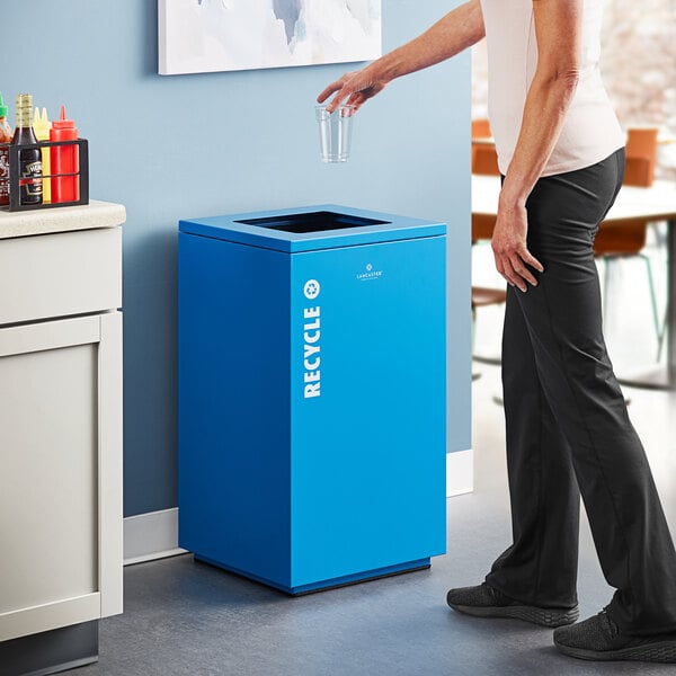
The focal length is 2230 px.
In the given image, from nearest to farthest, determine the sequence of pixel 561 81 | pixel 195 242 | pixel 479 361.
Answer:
1. pixel 561 81
2. pixel 195 242
3. pixel 479 361

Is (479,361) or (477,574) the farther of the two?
(479,361)

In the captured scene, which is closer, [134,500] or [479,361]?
[134,500]

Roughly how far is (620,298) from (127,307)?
5.71 meters

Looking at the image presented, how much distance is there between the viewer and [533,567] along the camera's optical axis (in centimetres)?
505

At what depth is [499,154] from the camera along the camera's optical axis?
4.65 metres

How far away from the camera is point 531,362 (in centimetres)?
489

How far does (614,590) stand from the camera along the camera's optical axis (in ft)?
17.7

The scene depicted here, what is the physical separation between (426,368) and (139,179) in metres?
0.84

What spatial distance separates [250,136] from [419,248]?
0.67m

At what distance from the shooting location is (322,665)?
15.4 feet

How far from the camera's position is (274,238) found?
502 centimetres

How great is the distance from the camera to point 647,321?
10173 millimetres

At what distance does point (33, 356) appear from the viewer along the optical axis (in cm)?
437

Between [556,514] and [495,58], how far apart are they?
3.47ft

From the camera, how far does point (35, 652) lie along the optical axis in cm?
457

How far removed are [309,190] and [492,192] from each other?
316cm

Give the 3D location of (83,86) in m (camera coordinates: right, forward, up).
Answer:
(-0.60, 5.27, 0.59)

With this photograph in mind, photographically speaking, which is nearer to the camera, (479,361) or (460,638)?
(460,638)

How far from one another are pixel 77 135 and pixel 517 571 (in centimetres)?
141

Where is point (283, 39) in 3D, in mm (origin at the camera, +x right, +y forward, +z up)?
(-139, 5680, 758)

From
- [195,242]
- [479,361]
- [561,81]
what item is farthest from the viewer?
[479,361]

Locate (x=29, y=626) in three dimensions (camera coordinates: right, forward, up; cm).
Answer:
(-62, 446, -58)
